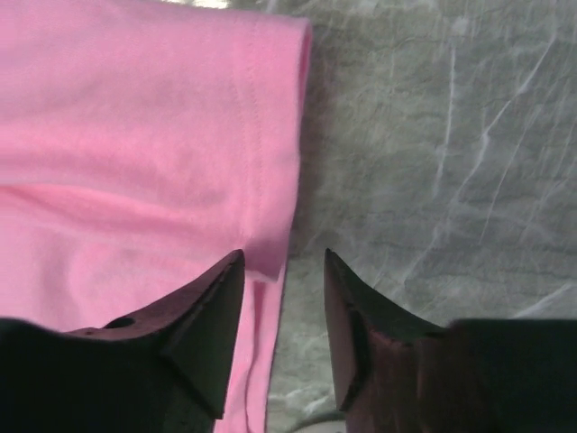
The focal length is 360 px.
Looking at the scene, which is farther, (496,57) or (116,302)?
(116,302)

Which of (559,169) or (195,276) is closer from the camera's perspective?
(559,169)

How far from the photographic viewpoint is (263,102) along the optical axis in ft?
0.408

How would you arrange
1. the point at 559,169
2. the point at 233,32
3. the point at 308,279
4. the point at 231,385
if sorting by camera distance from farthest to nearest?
the point at 231,385, the point at 308,279, the point at 559,169, the point at 233,32

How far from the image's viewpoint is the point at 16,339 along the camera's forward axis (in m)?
0.034

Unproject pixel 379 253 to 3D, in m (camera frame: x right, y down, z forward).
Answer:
(0.039, 0.018, 0.165)

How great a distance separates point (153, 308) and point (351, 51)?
107 millimetres

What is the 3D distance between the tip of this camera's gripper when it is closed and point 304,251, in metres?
0.021

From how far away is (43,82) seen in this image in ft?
0.444

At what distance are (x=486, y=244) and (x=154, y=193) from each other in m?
0.148

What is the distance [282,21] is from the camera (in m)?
0.109

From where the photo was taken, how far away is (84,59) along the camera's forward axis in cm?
12.9

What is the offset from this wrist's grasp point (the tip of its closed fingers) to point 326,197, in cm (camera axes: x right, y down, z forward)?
(1.9, -2.6, 0.5)

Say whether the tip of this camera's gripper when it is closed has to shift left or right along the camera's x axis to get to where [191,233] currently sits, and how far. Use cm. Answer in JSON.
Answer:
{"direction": "left", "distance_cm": 4.2}

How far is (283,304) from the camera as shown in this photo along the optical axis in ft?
0.601

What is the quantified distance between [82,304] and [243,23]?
16.7 centimetres

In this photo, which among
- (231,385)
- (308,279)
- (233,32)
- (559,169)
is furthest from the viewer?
(231,385)

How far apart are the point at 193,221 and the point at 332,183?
0.063 m

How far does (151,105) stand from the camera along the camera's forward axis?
0.442ft

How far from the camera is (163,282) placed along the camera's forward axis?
17.9 cm

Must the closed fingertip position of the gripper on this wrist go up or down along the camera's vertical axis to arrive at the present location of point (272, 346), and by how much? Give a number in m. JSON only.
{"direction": "down", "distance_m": 0.054}

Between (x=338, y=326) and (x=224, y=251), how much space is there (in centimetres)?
8.2

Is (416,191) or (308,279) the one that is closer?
(416,191)

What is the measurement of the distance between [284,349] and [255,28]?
160mm

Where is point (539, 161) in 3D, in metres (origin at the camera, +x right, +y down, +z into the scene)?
(0.097, -0.021, 0.139)

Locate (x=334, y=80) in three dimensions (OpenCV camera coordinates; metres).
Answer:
(0.015, -0.050, 0.133)

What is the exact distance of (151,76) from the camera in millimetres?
129
